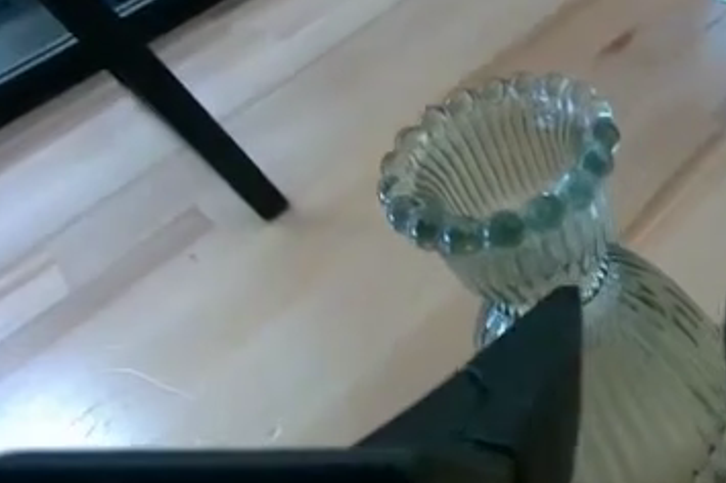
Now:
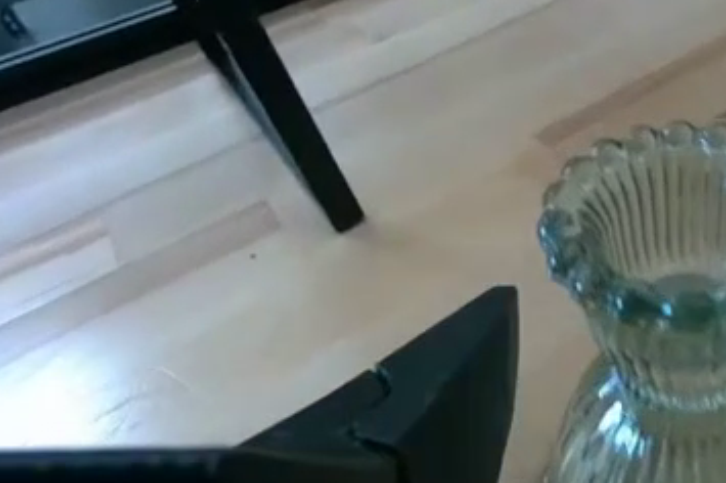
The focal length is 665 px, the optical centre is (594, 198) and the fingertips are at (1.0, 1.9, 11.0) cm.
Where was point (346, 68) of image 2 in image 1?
[258, 69]
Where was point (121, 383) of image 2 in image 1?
[89, 390]
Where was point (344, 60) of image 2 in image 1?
[255, 62]
